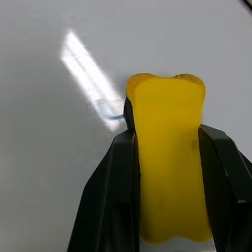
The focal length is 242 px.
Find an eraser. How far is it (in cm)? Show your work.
Position in the image: (166, 152)
Endpoints: (165, 77), (173, 237)
Apparent size = √((173 - 165)² + (237 - 77)²) = 160 px
Physical size ≈ 5.9 cm
Depth = focal length × physical size / apparent size = 242 × 5.9 / 160 = 8.9 cm
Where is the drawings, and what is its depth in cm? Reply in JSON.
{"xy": [111, 116], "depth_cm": 11.8}
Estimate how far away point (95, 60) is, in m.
0.123
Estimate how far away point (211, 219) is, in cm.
7.8
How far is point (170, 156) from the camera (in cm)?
9.0
